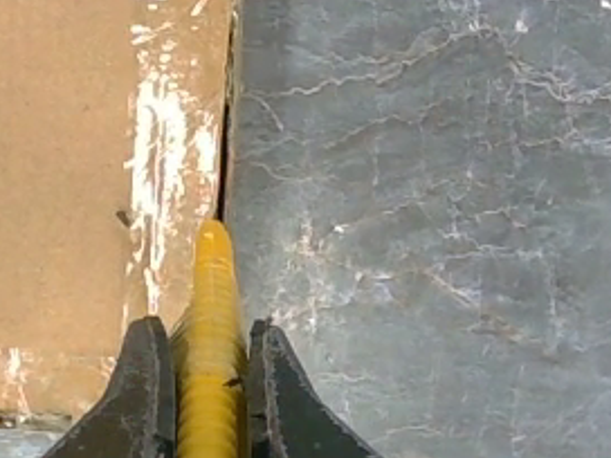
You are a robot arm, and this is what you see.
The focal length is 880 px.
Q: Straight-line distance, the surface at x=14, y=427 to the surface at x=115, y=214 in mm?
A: approximately 55 mm
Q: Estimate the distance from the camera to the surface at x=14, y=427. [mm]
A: approximately 198 mm
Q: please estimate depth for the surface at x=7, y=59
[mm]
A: approximately 192 mm
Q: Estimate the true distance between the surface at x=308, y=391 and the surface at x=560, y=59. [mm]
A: approximately 177 mm
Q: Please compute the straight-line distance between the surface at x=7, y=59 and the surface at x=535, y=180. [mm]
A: approximately 153 mm
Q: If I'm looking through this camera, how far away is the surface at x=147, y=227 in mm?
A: approximately 198 mm
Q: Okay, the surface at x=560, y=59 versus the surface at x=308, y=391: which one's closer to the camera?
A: the surface at x=308, y=391
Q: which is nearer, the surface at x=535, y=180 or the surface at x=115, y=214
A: the surface at x=115, y=214
